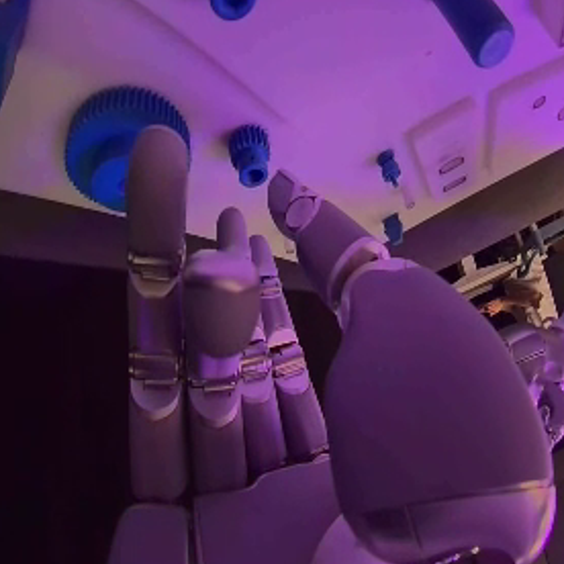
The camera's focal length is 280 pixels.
The camera is separated from the spot at pixel (436, 227) by 34.3 cm.
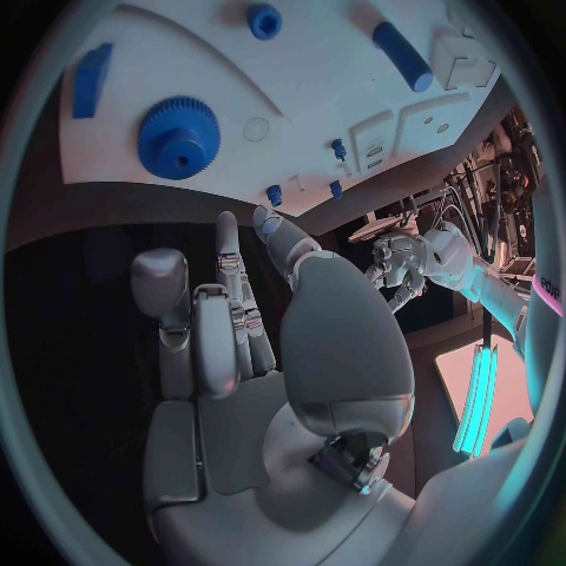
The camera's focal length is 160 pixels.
The camera is separated from the gear located at (179, 135) by 6.9 cm.
